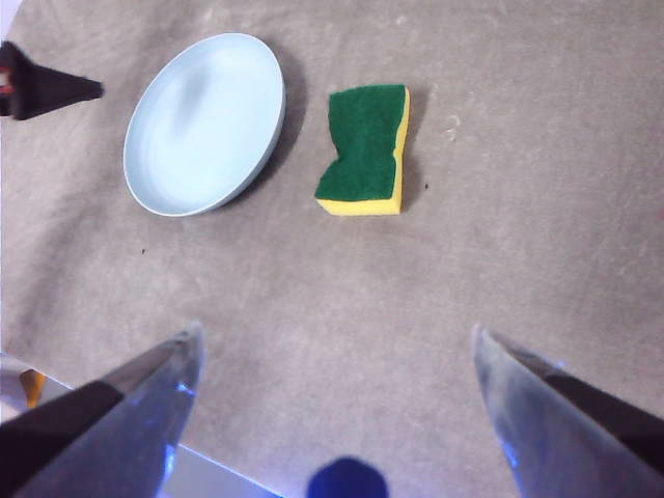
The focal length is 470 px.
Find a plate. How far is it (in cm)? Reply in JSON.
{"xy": [205, 121], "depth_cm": 48.5}
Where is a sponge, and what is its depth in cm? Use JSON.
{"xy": [360, 184], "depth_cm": 35.3}
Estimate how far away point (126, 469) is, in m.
0.074
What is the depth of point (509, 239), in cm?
32.8
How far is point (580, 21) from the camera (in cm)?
34.8
